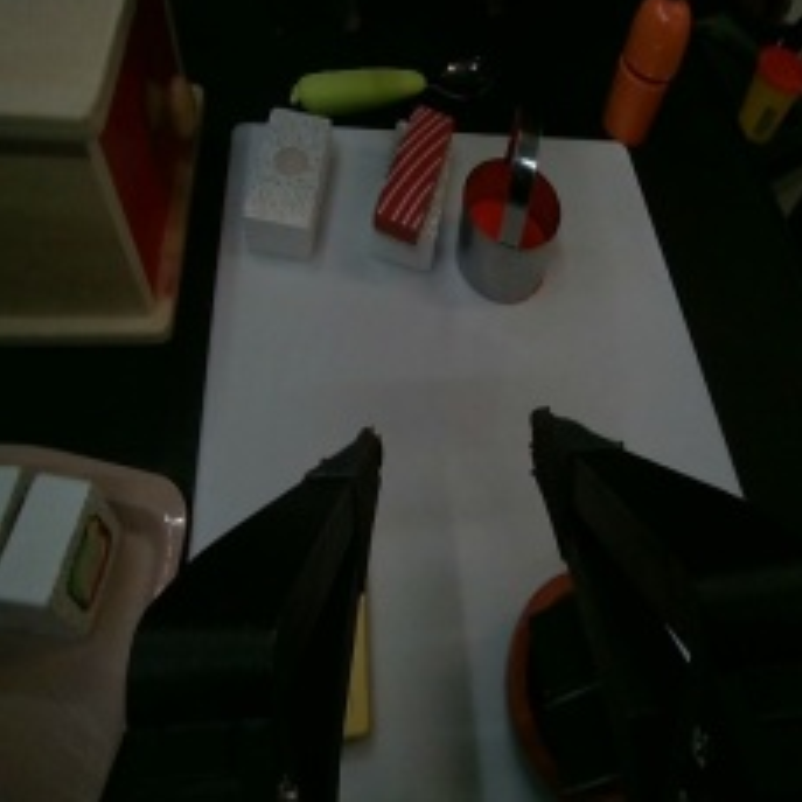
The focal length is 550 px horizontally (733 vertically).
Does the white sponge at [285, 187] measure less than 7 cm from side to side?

Yes.

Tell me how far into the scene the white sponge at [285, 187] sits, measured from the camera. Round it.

31 cm.

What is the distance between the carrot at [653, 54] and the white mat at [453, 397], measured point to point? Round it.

23 cm.

